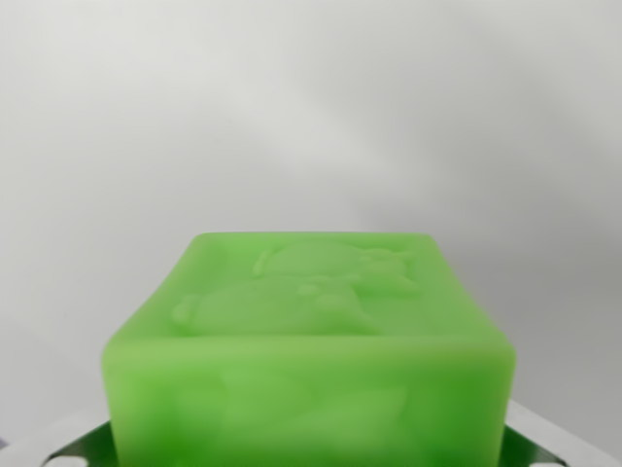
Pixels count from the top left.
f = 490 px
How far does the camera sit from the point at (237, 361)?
about 6.8 cm

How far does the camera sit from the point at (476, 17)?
about 20.9 cm

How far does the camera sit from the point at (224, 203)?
about 22.9 cm

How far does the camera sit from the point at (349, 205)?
about 23.0 cm

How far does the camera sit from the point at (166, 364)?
about 6.8 cm

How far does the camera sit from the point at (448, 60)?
about 21.3 cm

